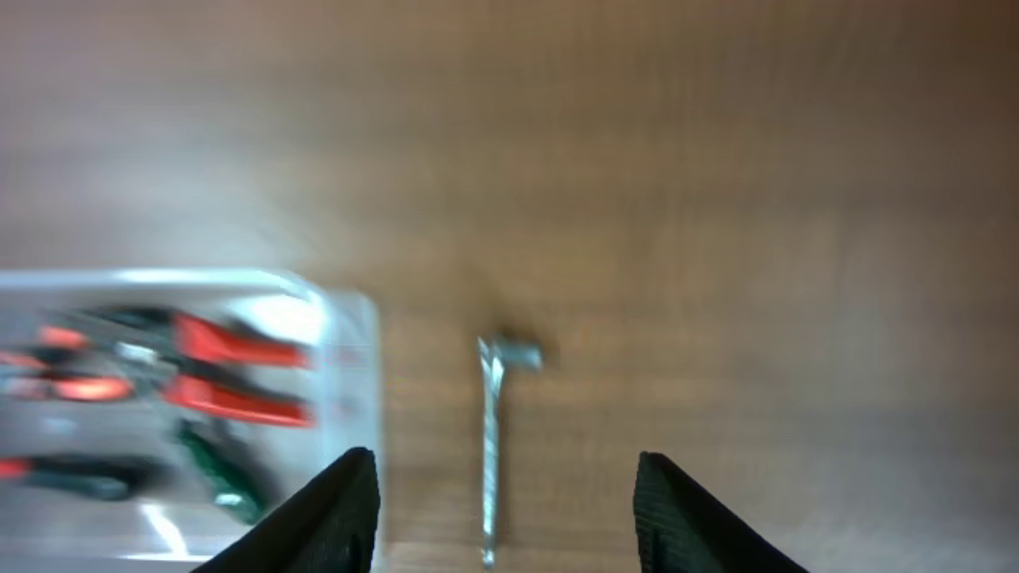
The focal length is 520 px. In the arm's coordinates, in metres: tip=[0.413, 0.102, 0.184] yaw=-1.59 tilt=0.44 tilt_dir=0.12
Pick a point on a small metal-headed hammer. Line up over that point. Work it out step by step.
Small metal-headed hammer: at (503, 352)
Where the gripper would land: (528, 350)
Error right in the image ≈ -0.014 m
Error up in the image ≈ -0.001 m
Image right, in the arm's axes = (cos(yaw), sin(yaw)) = (cos(-1.59), sin(-1.59)) = (-0.019, -1.000)
Image up, in the arm's axes = (-sin(yaw), cos(yaw)) = (1.000, -0.019)
Move = error right · image right + error up · image up = -0.014 · (-0.019, -1.000) + (-0.001) · (1.000, -0.019) = (-0.001, 0.014) m
Goal = tip + move = (0.413, 0.102) + (-0.001, 0.014) = (0.412, 0.116) m
Distance to move = √((-0.001)² + 0.014²) = 0.014 m
Lined up before the move (within 0.02 m)? 0.014 < 0.02, so yes
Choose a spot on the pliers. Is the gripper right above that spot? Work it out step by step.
Pliers: at (171, 349)
Where the gripper would land: (528, 350)
Error right in the image ≈ -0.196 m
Error up in the image ≈ -0.001 m
Image right, in the arm's axes = (cos(yaw), sin(yaw)) = (cos(-1.59), sin(-1.59)) = (-0.019, -1.000)
Image up, in the arm's axes = (-sin(yaw), cos(yaw)) = (1.000, -0.019)
Move = error right · image right + error up · image up = -0.196 · (-0.019, -1.000) + (-0.001) · (1.000, -0.019) = (0.003, 0.196) m
Goal = tip + move = (0.413, 0.102) + (0.003, 0.196) = (0.416, 0.298) m
Distance to move = √(0.003² + 0.196²) = 0.196 m
Lined up (within 0.02 m)? 0.196 ≥ 0.02, so no
